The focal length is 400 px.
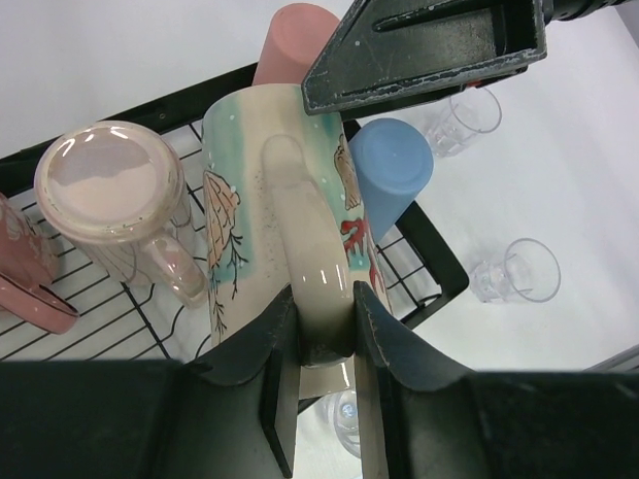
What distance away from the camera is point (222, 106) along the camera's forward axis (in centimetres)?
19.0

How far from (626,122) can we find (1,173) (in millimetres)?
763

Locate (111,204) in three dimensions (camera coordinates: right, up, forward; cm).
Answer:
(-12.4, 2.1, 24.0)

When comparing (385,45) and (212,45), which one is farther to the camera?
(212,45)

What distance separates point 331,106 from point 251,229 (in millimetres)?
57

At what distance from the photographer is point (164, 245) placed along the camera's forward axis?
25.5 centimetres

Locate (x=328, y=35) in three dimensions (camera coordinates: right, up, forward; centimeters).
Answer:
(0.7, 15.4, 30.3)

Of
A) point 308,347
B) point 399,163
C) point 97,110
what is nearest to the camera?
point 308,347

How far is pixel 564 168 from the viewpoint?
527 millimetres

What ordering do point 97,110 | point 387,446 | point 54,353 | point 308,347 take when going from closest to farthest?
point 387,446, point 308,347, point 54,353, point 97,110

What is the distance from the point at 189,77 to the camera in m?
0.439

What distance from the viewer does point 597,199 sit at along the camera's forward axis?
1.718 ft

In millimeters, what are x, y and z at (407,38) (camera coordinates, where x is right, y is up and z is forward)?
(31, 71, 142)

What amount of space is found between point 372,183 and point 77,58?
354mm

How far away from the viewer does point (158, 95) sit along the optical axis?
0.424 metres

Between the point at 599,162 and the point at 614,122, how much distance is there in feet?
0.289

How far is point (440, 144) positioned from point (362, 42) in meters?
0.350

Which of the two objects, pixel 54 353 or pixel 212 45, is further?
pixel 212 45

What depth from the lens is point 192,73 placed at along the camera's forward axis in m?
0.442

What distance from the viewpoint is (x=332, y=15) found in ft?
1.021

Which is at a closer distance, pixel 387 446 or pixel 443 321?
pixel 387 446

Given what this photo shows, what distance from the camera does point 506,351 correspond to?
1.391 ft

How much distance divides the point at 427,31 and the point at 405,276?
29.1 cm
